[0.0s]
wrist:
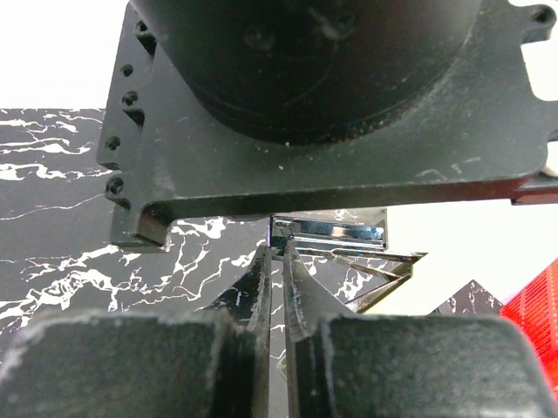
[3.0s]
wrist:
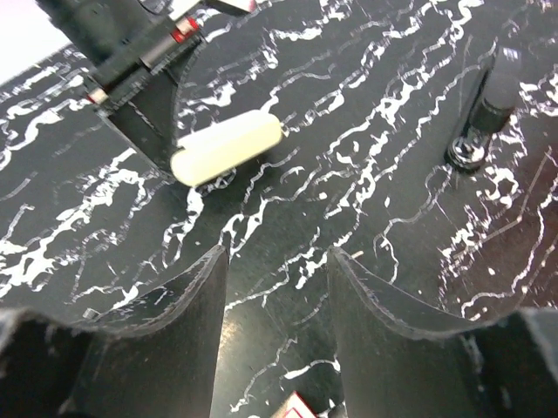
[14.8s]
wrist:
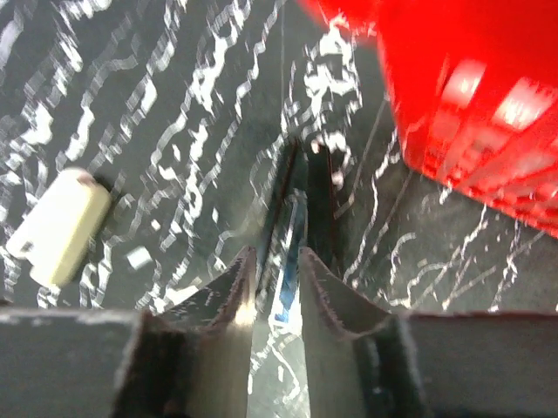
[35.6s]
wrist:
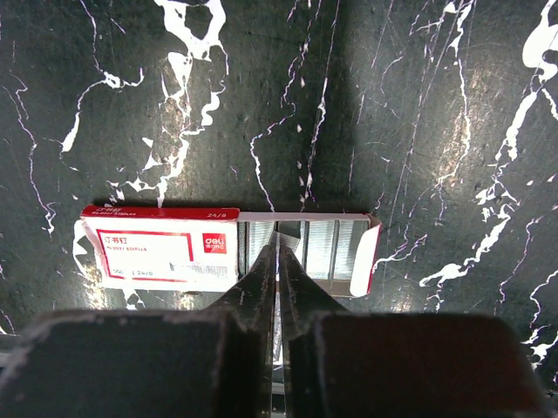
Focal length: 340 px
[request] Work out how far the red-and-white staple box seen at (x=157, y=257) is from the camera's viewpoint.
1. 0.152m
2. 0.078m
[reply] 1
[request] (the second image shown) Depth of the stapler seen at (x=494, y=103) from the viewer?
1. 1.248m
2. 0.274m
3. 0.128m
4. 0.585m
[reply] 2
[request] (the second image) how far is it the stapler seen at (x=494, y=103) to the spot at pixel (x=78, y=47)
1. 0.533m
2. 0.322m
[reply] 2
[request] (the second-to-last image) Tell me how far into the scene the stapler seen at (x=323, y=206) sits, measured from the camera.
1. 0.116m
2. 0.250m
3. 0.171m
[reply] 2
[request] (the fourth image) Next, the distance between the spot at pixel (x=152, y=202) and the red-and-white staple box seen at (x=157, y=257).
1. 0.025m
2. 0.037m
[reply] 1
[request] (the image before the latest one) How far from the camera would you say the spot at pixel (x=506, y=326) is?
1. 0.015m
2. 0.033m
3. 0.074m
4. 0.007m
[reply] 2
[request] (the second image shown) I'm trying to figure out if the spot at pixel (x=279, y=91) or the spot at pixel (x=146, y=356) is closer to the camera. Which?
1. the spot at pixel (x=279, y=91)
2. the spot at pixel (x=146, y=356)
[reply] 2
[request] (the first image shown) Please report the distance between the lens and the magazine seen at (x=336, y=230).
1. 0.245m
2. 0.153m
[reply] 2
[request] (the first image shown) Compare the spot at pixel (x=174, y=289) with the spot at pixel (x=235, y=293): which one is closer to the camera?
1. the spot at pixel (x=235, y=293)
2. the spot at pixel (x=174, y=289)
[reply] 1
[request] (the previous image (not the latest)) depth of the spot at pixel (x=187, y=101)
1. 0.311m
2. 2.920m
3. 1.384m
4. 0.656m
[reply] 1
